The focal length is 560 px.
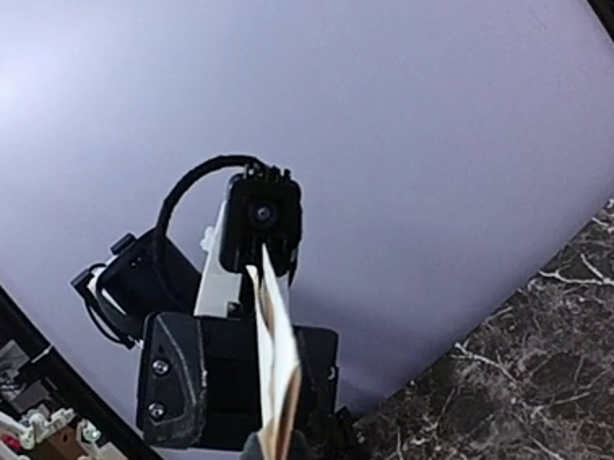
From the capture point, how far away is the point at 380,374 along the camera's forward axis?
82.1cm

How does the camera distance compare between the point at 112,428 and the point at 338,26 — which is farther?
the point at 112,428

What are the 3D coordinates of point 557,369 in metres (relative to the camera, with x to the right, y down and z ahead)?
(0.289, 0.165, 0.589)

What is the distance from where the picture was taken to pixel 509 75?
0.770 metres

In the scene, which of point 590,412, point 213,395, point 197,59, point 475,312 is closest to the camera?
point 213,395

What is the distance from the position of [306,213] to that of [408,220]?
0.483 feet

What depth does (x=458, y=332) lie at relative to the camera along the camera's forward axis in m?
0.827

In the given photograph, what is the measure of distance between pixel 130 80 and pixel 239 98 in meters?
0.151

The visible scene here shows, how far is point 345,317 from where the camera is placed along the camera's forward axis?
0.802m

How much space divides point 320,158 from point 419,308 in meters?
0.266

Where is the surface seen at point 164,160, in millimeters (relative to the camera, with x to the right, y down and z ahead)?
(-192, -93, 729)

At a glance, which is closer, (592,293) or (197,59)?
(592,293)

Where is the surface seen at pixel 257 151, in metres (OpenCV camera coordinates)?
(-0.067, -0.105, 0.743)

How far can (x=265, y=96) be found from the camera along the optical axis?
731mm

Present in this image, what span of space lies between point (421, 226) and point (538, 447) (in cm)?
36.7

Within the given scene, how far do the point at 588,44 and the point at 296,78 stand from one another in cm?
48.0

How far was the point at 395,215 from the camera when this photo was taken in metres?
0.782

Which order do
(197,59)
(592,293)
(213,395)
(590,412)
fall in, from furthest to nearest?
(197,59) → (592,293) → (590,412) → (213,395)

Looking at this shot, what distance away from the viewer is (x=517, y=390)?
24.04 inches

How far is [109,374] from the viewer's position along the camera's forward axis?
2.538 feet

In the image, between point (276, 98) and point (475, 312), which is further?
point (475, 312)

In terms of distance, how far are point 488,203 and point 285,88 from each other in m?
0.342

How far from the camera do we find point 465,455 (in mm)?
582
